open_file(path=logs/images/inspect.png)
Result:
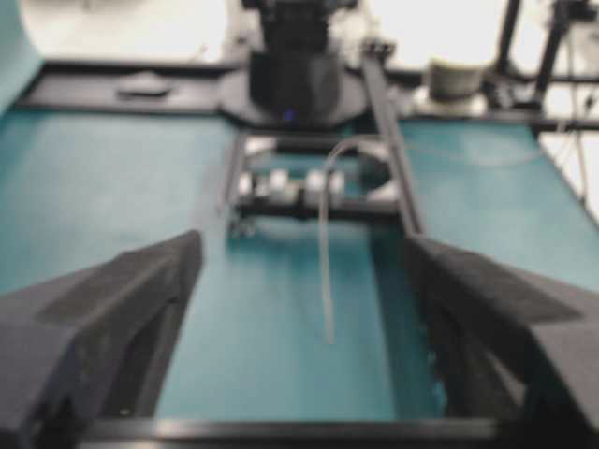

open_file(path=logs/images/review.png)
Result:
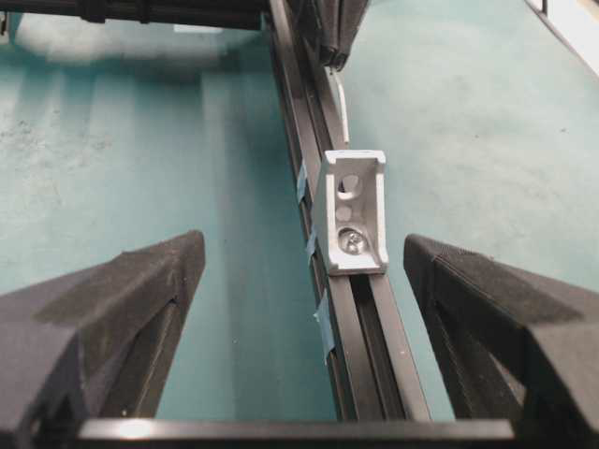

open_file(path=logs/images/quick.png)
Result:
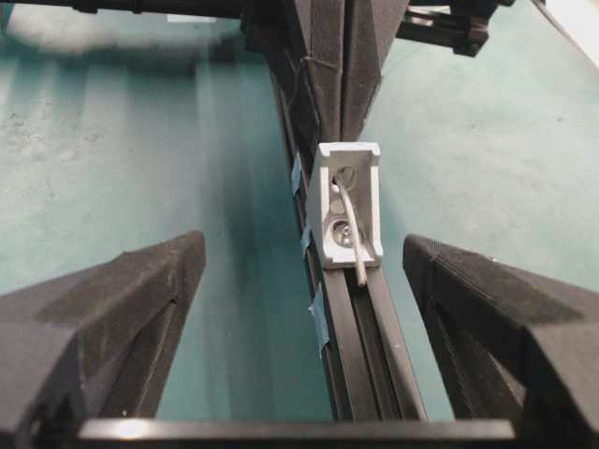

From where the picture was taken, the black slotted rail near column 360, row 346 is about 16.7 centimeters away.
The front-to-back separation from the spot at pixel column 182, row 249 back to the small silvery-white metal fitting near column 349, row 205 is 4.4 centimeters.
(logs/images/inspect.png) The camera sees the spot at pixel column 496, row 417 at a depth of 12.2 centimeters.
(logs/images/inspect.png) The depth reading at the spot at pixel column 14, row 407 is 8.7 centimeters.
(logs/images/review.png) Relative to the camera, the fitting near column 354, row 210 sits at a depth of 19.5 centimeters.
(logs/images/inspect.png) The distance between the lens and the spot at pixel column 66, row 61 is 89.6 centimeters.
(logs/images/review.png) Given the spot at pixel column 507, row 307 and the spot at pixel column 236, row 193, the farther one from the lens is the spot at pixel column 236, row 193.
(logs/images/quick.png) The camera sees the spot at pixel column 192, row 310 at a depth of 20.9 centimeters.
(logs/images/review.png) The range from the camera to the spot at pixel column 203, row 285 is 22.0 centimeters.
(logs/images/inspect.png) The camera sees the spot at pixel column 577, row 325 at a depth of 9.4 centimeters.
